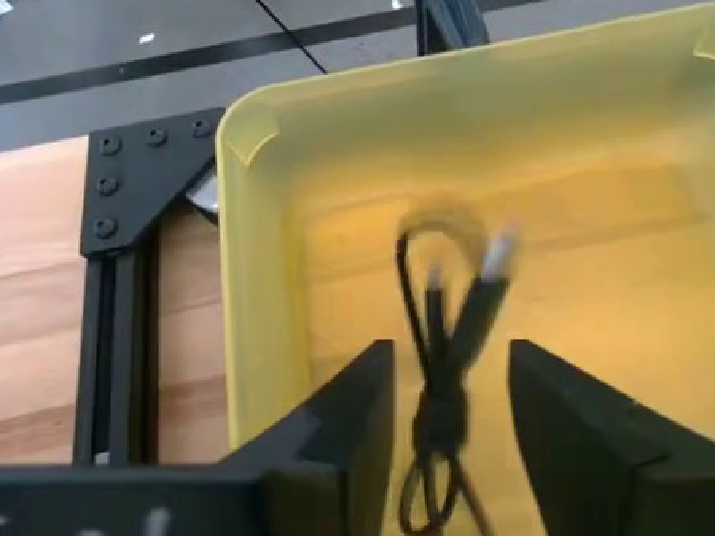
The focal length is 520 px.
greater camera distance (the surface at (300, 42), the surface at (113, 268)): The surface at (300, 42).
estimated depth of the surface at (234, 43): 1.49 m.
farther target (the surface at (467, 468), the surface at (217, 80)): The surface at (217, 80).
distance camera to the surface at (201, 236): 0.23 m.
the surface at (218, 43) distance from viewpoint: 1.50 m.
